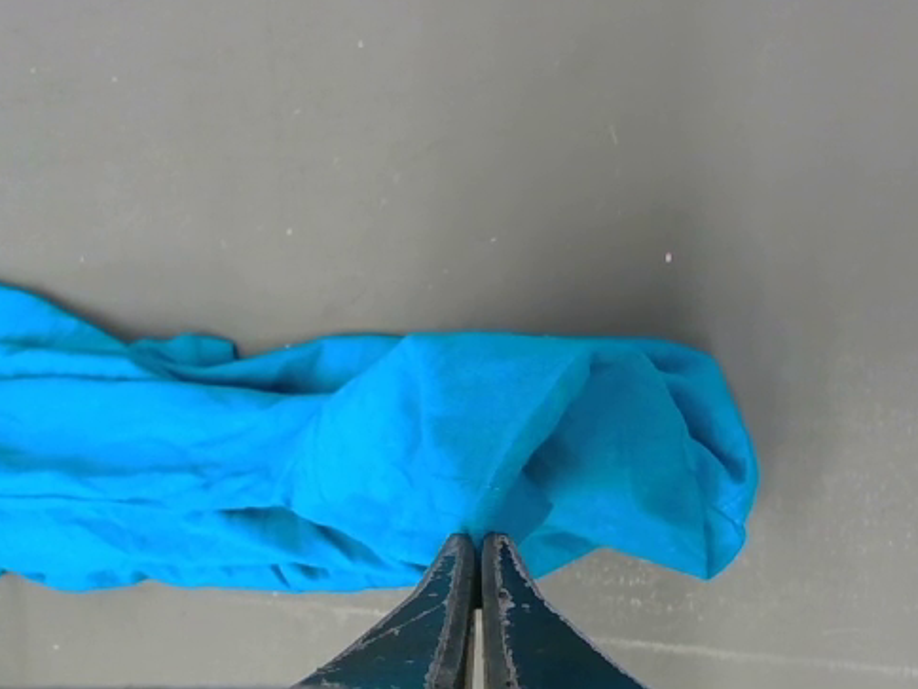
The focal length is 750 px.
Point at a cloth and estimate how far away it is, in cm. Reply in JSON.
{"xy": [71, 456], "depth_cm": 32.8}
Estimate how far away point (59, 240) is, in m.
0.374
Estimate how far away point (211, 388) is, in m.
0.307
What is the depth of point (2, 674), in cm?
44.3
